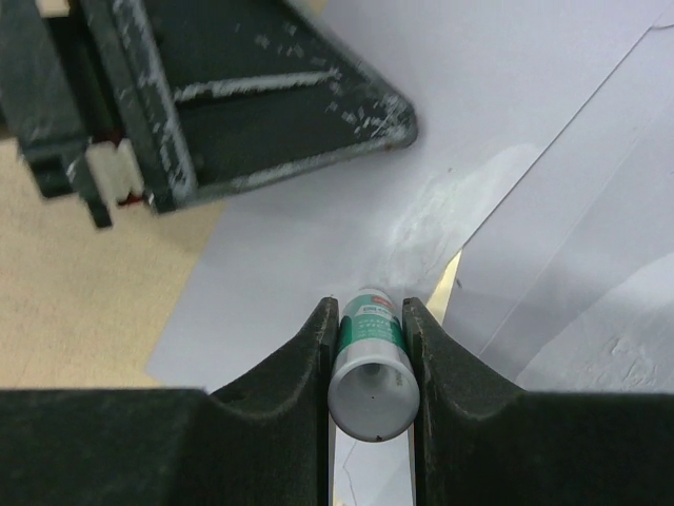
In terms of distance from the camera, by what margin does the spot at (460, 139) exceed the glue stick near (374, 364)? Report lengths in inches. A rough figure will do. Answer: 2 inches.
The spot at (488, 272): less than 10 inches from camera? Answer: Yes.
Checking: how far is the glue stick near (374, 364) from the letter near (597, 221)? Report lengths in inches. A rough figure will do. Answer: 4 inches.
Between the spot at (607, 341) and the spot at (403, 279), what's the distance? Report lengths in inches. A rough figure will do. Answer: 3 inches.
